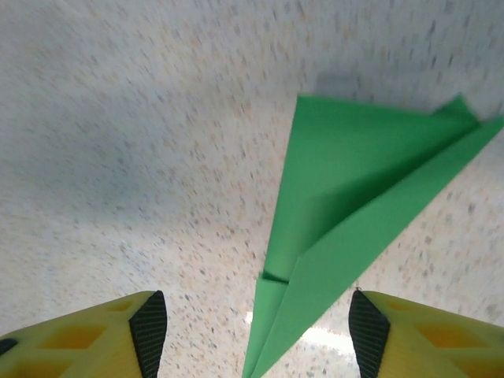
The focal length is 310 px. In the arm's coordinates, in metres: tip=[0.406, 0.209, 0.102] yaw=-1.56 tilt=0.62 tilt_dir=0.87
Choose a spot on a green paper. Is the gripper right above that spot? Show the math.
Green paper: pixel (366, 165)
Going straight down, the gripper lands at: (326, 250)
Offset right in the picture ≈ 0.017 m
Offset up in the picture ≈ 0.043 m
Picture right, in the arm's axes = (cos(yaw), sin(yaw)) = (cos(-1.56), sin(-1.56)) = (0.011, -1.000)
Picture up, in the arm's axes = (-sin(yaw), cos(yaw)) = (1.000, 0.011)
Move = offset right × picture right + offset up × picture up = 0.017 × (0.011, -1.000) + 0.043 × (1.000, 0.011) = (0.043, -0.017) m
New position = tip + move = (0.406, 0.209) + (0.043, -0.017) = (0.449, 0.192) m
Length of the move = √(0.043² + (-0.017)²) = 0.046 m
Lined up (within 0.02 m)? 0.046 ≥ 0.02, so no
